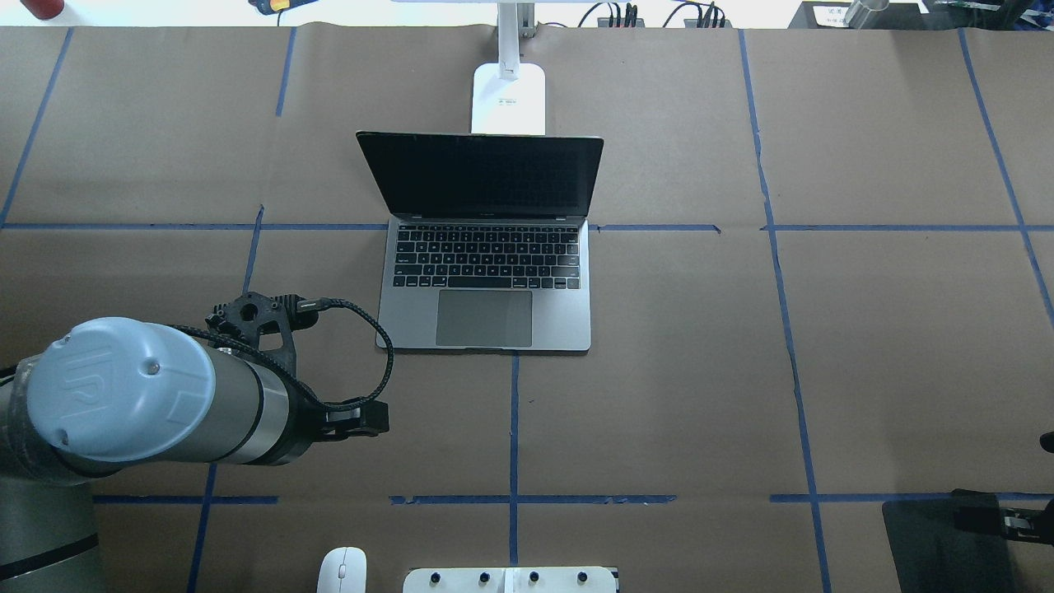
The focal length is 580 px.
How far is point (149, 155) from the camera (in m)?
0.937
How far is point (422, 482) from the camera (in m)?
0.764
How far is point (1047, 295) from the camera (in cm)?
86.2
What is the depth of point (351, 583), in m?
0.697
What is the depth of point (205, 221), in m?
0.896
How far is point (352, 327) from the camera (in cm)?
83.4
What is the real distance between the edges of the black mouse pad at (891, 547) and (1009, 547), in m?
0.144
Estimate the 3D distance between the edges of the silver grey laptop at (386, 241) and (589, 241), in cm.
31.3
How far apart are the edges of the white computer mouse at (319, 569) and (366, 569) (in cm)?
5.6
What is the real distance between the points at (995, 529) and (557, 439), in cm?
50.0
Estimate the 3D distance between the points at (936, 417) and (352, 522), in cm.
80.3
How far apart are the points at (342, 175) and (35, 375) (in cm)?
67.5
